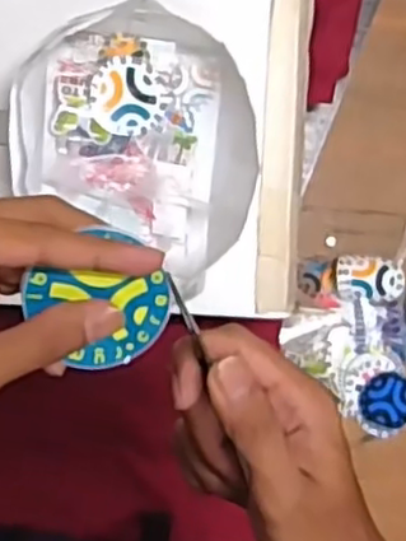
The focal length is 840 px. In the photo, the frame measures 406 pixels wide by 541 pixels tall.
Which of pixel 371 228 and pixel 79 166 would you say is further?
pixel 371 228

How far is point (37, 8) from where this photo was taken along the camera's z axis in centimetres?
57.6

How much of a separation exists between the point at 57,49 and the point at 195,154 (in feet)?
0.390

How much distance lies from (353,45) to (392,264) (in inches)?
8.18

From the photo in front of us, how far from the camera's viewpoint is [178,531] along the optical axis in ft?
2.387

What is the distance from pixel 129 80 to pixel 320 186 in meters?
0.276

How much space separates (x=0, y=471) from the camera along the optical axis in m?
0.730

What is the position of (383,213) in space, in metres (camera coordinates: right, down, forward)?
(0.165, -0.053, 0.798)

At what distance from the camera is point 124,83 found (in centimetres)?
56.7

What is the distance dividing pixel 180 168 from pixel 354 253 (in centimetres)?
25.6

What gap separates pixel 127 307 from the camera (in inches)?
13.62

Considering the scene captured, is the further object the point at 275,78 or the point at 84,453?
the point at 84,453

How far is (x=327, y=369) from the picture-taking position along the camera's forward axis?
77.3cm

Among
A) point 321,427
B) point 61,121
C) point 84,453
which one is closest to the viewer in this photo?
point 321,427

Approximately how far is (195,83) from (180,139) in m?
0.044

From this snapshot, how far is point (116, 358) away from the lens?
0.352m

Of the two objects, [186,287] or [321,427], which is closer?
[321,427]

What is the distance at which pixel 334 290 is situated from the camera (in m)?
0.776

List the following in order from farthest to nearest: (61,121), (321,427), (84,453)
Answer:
(84,453) → (61,121) → (321,427)

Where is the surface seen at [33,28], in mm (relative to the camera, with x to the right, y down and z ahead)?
(-117, -168, 574)

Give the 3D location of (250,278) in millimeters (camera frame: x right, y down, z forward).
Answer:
(32, 5, 596)

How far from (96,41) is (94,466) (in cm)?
37.0

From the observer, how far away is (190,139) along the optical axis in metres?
0.579
